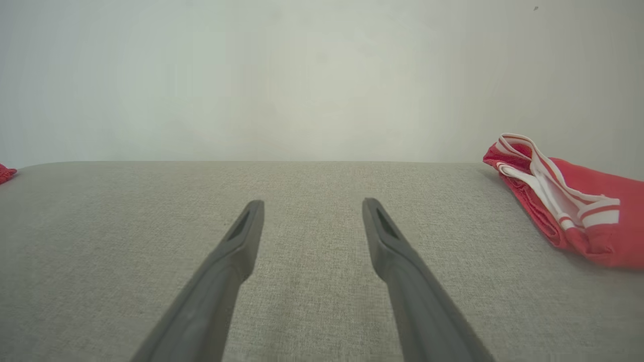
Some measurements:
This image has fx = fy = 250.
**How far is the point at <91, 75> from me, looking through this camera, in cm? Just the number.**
50

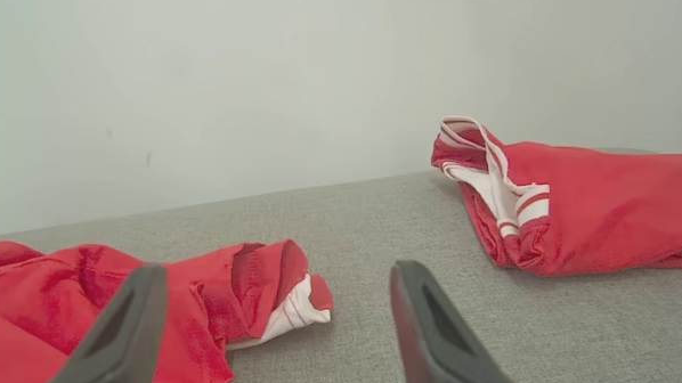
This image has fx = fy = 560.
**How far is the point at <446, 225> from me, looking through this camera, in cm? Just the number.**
38

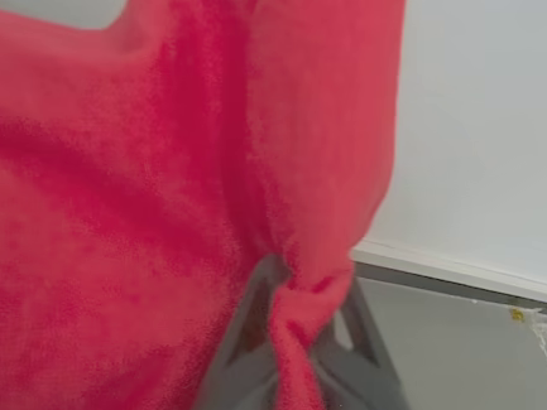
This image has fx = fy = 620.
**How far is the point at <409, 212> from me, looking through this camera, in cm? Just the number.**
56

